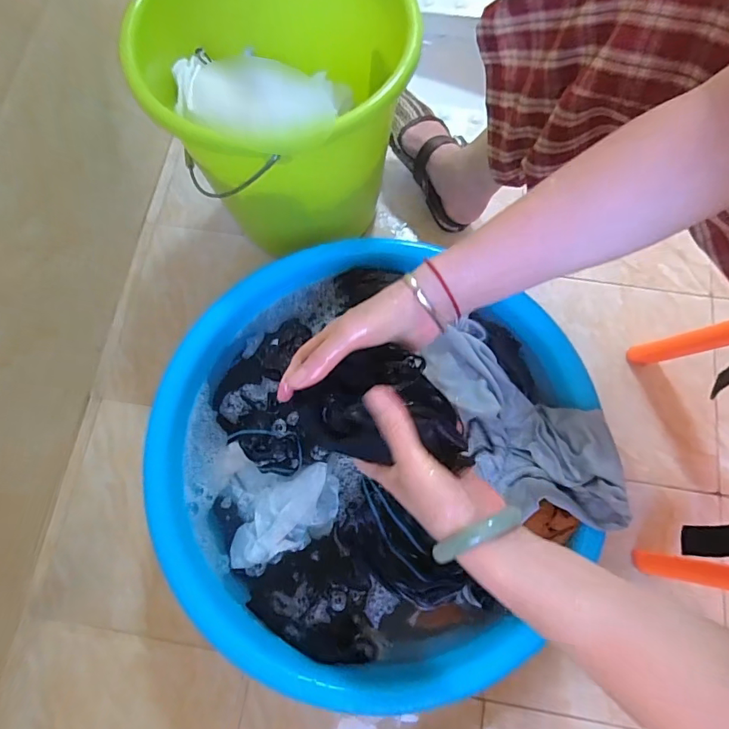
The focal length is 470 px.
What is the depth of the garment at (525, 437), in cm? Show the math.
Opposite edges: (437, 338), (626, 527)
Real span ≈ 29.3 cm
Span in pixels = √((626 − 437)² + (527 − 338)²) = 267 px
Distance = focal length × real span / span in pixels = 470 × 29.3 / 267 = 51.6 cm
